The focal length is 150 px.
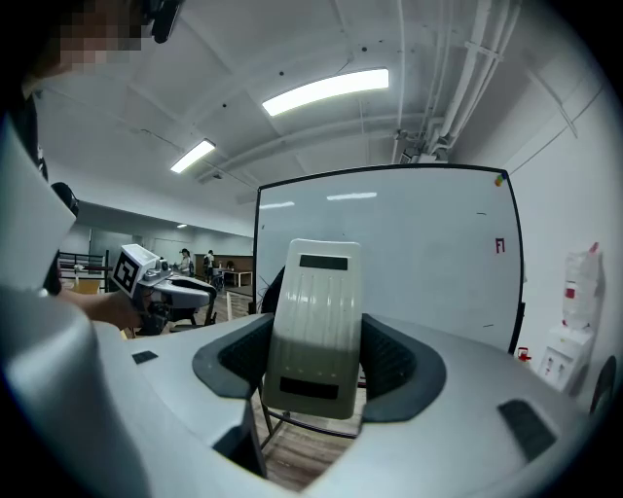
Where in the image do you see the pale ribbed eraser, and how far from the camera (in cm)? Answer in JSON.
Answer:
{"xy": [316, 327], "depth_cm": 8.3}

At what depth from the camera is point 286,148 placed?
2554 millimetres

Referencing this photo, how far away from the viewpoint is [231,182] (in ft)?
11.951

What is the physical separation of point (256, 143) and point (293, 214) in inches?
113.42

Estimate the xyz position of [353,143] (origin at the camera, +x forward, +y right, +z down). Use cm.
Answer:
(241.4, 76.6, -193.8)

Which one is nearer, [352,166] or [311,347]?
[311,347]

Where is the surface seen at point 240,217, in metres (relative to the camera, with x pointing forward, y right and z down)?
(4.978, -2.638, -1.017)

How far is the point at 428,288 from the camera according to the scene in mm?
427

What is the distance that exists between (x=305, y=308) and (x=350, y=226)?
48.8 cm

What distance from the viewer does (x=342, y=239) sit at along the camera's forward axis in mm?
546

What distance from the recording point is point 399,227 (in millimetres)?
481

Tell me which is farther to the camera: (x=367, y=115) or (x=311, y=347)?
(x=367, y=115)

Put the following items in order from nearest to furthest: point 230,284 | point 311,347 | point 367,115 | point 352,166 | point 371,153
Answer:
1. point 311,347
2. point 367,115
3. point 371,153
4. point 352,166
5. point 230,284

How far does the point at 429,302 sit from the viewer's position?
0.419 meters

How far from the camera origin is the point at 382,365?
61 millimetres

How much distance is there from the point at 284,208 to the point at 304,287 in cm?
59.7

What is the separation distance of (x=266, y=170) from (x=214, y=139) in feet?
4.573

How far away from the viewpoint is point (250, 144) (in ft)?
8.204
